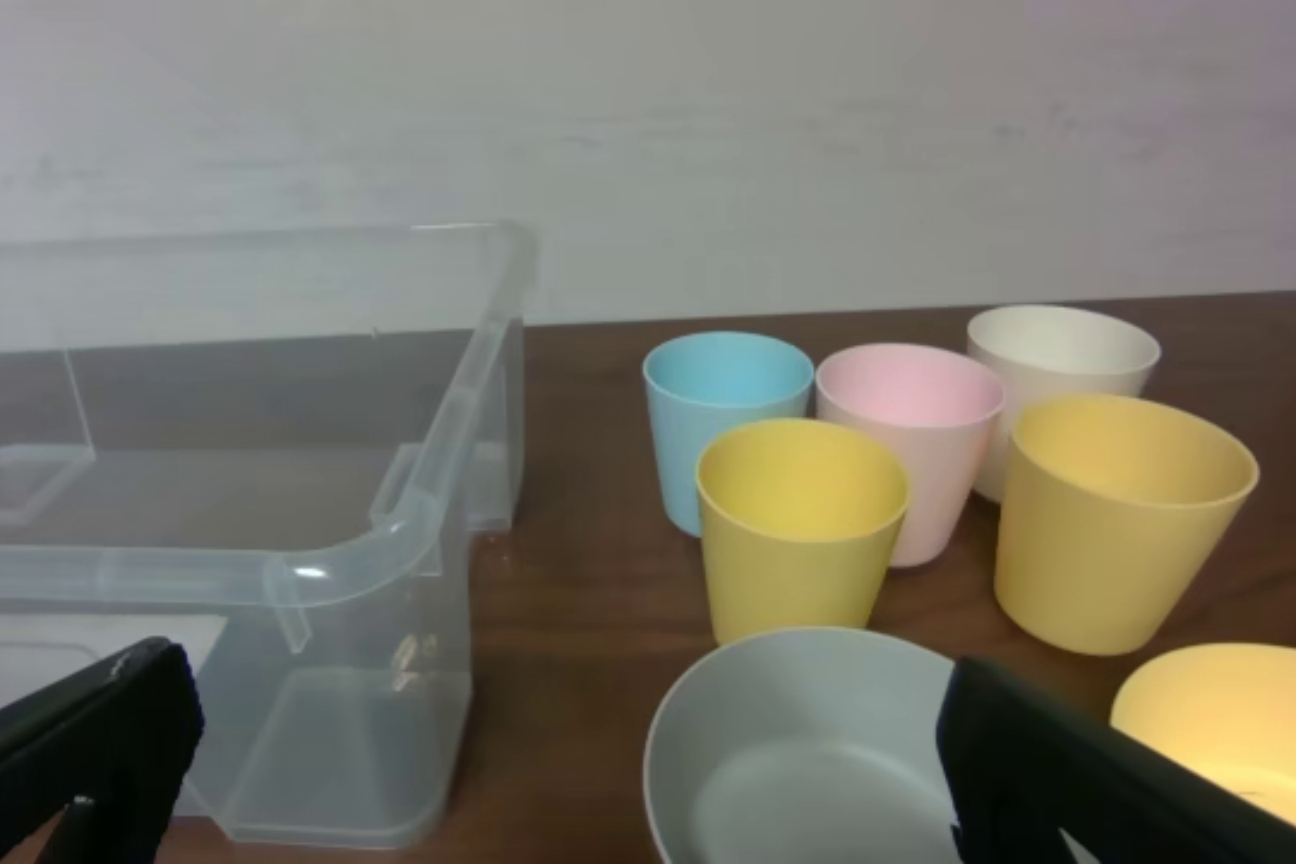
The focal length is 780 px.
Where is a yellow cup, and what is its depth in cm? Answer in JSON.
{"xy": [800, 481], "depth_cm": 31.3}
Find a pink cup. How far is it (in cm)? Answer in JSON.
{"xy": [913, 394], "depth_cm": 35.7}
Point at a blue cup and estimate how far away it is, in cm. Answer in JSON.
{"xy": [726, 380], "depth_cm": 38.3}
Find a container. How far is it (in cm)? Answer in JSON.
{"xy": [150, 435], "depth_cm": 47.9}
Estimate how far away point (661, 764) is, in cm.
24.1
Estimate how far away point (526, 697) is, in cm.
30.5
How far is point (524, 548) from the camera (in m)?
0.385
